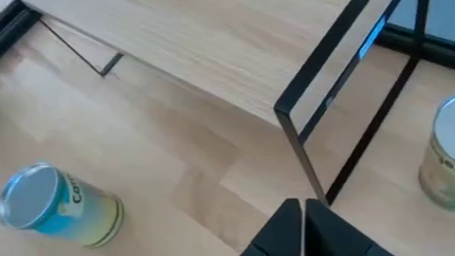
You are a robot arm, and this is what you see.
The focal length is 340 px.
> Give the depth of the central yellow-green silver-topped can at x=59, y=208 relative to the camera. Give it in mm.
324 mm
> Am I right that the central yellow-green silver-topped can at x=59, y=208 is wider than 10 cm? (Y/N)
N
